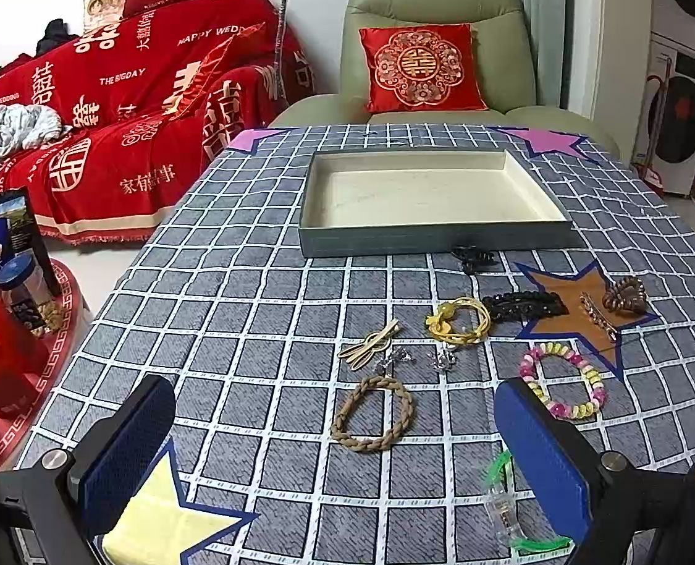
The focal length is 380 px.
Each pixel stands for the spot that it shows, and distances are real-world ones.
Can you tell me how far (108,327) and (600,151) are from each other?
85.5 cm

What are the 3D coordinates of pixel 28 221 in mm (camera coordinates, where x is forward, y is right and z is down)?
(555, -632, -115)

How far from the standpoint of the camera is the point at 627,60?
0.971 meters

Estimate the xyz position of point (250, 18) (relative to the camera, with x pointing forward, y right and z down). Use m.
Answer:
(1.399, -0.434, -1.202)

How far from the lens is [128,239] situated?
1344mm

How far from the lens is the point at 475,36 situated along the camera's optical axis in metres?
1.172

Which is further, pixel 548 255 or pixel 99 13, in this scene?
pixel 99 13

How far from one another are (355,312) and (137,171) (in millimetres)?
1218

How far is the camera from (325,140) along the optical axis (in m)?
0.656

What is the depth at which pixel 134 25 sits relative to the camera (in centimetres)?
137.1

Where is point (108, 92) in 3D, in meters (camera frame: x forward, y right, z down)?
(1.498, -1.224, -0.971)

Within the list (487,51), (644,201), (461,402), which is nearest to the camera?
(461,402)

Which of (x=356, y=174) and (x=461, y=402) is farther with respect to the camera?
(x=356, y=174)

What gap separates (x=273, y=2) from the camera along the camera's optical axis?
4.980 ft

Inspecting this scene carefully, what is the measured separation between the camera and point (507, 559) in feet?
0.522

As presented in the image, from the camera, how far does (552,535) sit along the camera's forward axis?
0.166 m

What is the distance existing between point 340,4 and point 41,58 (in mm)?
1751

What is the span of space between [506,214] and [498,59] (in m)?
1.134

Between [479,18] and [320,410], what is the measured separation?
61.26 inches

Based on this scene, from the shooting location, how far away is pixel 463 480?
20.3 centimetres

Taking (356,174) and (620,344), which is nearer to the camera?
(620,344)

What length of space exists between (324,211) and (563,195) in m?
0.338

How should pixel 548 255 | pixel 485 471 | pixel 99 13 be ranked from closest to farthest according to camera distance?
pixel 485 471 < pixel 548 255 < pixel 99 13
